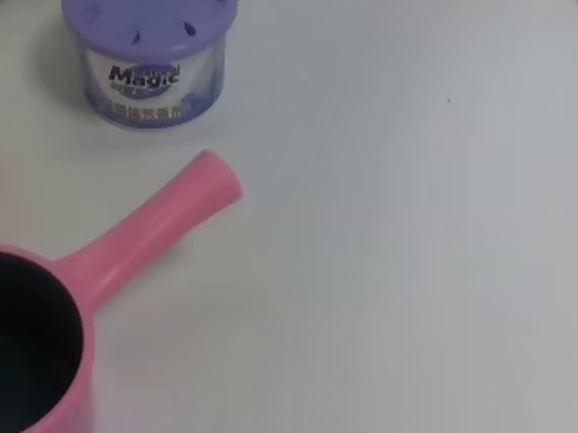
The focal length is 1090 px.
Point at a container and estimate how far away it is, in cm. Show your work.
Position in the image: (151, 29)
Opposite edges: (69, 31), (227, 31)
Apparent size = 227 − 69 = 158 px
Real size ≈ 6.6 cm
Depth = focal length × real size / apparent size = 1090 × 6.6 / 158 = 45.5 cm
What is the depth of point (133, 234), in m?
0.384
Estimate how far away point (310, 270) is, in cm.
44.6
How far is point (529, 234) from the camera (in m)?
0.454
